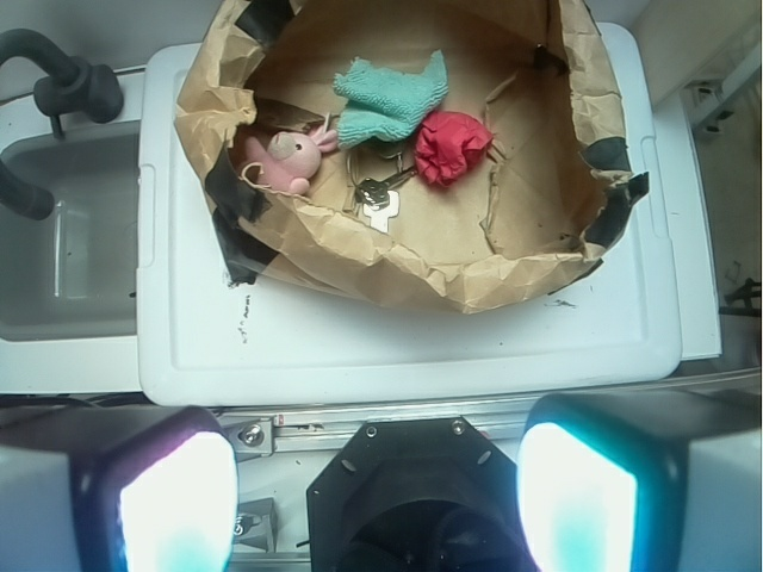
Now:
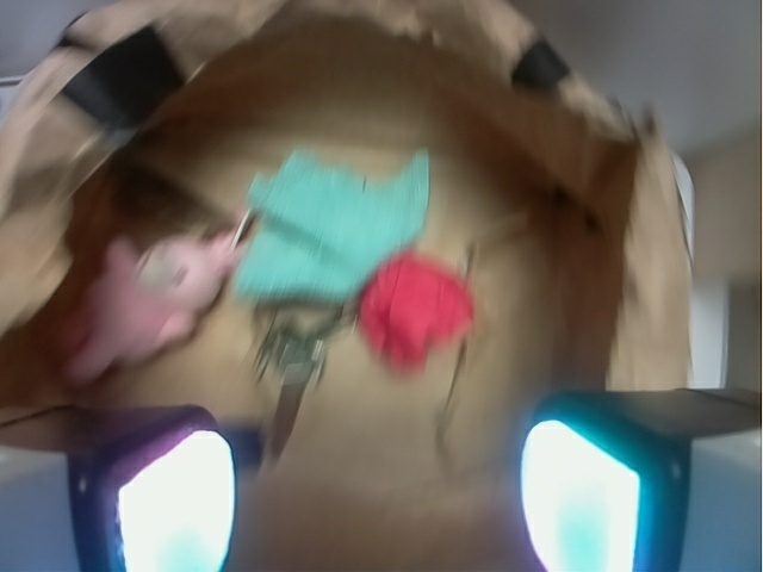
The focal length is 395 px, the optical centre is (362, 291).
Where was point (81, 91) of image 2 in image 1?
[244, 21]
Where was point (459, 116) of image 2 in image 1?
[455, 22]
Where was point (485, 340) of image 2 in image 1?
[506, 168]
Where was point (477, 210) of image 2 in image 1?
[482, 84]
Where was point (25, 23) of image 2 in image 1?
[158, 19]
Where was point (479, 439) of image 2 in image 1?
[516, 236]
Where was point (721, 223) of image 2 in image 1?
[659, 55]
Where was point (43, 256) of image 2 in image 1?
[244, 103]
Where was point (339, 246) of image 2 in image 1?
[395, 104]
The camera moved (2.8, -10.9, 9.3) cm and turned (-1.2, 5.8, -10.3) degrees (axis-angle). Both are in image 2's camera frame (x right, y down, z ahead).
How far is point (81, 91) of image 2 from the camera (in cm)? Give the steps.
Match in image 1: (244, 21)
Lens distortion: too large to triangulate
Estimated depth ≈ 11.2 cm
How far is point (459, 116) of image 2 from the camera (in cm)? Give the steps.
Match in image 1: (455, 22)
Lens distortion: too large to triangulate
Estimated depth ≈ 20.2 cm
